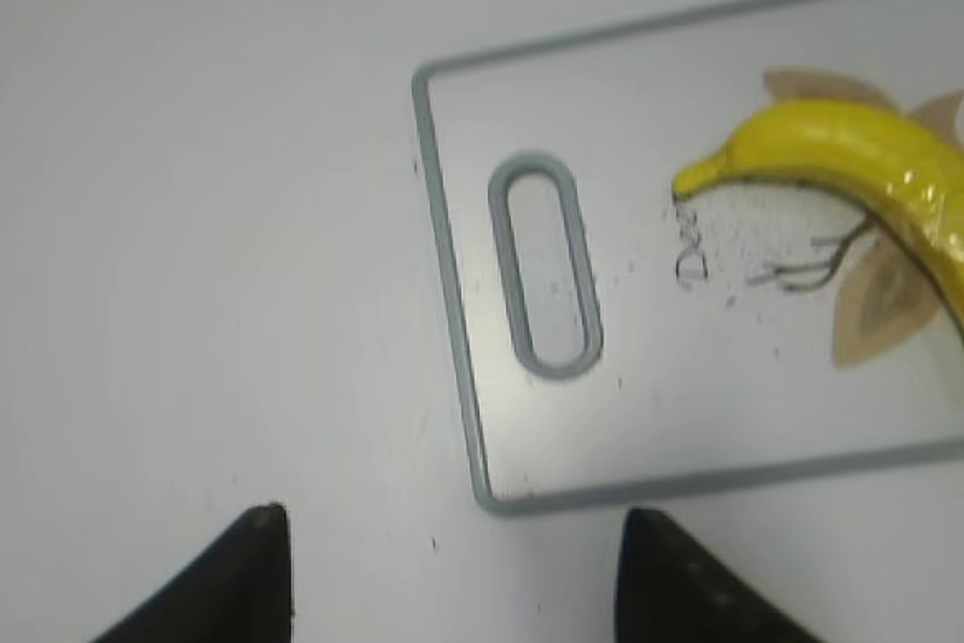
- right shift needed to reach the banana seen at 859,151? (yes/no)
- Yes.
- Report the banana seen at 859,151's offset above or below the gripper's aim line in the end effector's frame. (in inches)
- Up by 1.4in.
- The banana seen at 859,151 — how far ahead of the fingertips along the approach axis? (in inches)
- Around 9.0in.
